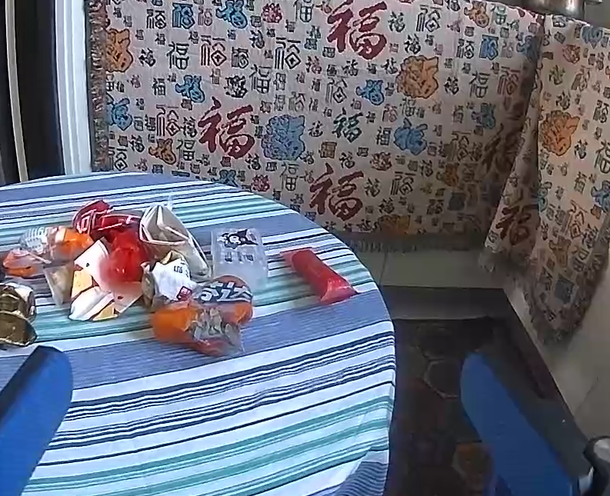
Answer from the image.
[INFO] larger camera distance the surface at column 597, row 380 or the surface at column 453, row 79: the surface at column 453, row 79
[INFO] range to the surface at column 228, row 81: 0.869 meters
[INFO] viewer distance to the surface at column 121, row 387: 0.360 meters
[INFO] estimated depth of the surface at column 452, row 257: 1.111 meters
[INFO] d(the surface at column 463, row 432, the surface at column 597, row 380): 0.293 meters
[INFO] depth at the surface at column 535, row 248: 0.930 meters
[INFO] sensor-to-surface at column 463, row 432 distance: 0.889 meters
